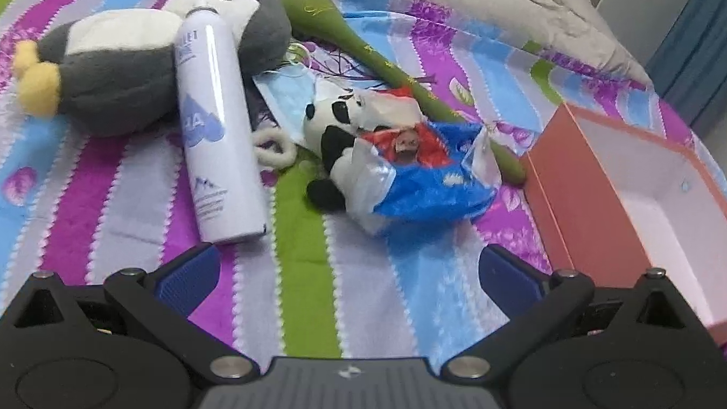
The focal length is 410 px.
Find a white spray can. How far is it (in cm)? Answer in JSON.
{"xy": [217, 128], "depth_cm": 32.3}
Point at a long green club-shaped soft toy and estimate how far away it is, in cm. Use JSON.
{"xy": [390, 69], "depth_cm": 55.9}
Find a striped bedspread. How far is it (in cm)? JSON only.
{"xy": [99, 193], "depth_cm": 32.4}
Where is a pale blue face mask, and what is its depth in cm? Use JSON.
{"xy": [287, 96], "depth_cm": 47.7}
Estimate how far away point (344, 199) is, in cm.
39.1
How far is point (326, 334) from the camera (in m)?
0.298
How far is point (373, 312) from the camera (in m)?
0.323
